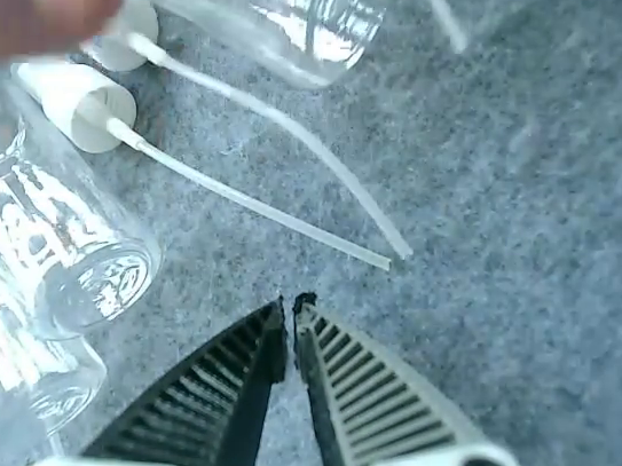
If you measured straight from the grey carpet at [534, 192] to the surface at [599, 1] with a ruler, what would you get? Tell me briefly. roughly 4.3cm
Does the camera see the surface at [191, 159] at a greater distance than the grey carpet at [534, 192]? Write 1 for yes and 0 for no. 1
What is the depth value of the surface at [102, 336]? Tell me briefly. Somewhere near 17.1cm.
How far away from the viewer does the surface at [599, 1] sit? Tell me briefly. I'd estimate 11.2cm.
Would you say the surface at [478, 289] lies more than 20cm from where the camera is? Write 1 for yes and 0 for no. 0
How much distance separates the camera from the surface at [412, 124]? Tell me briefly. Approximately 12.9cm.
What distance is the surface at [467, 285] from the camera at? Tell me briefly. 12.5cm, roughly.
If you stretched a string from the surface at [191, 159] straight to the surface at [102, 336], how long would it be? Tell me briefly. It comes to 6.7cm.
